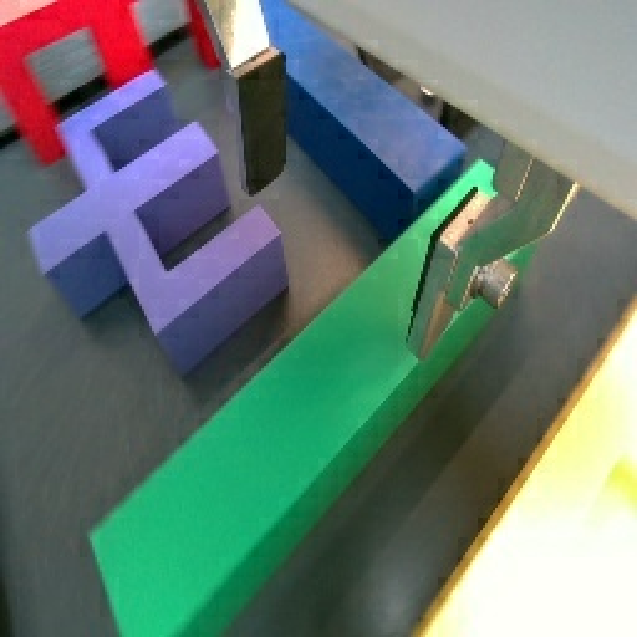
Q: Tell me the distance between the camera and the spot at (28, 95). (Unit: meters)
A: roughly 0.249 m
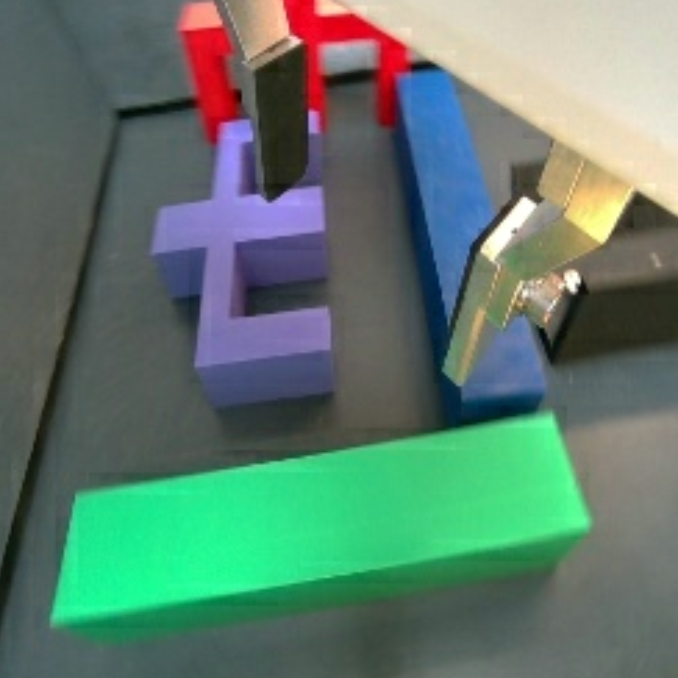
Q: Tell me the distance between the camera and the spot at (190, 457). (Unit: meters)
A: roughly 0.221 m
